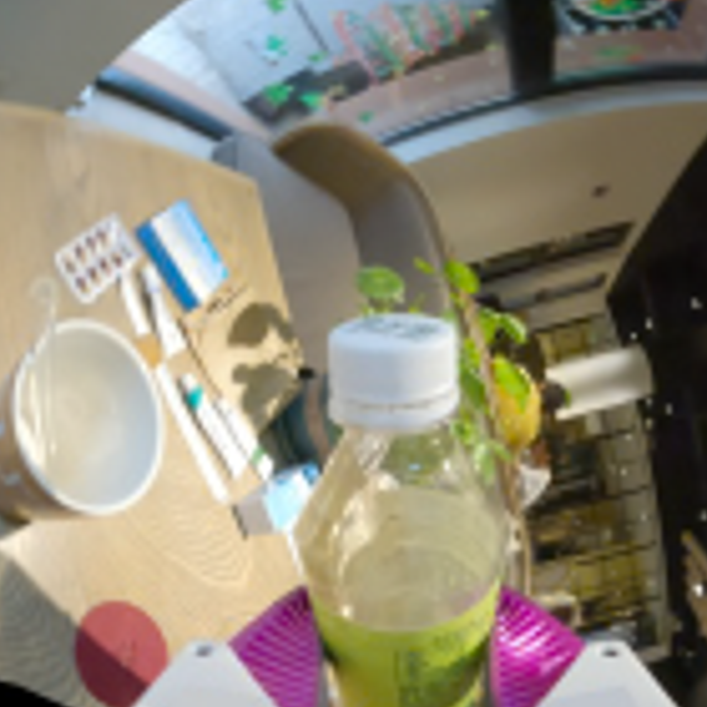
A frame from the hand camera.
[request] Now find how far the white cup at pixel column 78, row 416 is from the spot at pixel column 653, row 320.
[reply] Roughly 529.6 centimeters in a straight line.
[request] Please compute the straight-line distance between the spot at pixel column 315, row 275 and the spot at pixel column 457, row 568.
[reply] Approximately 110.9 centimeters.
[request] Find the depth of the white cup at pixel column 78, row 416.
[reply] It's 20.9 centimeters away.
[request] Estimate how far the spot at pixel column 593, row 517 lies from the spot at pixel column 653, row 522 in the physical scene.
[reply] Looks like 95.2 centimeters.
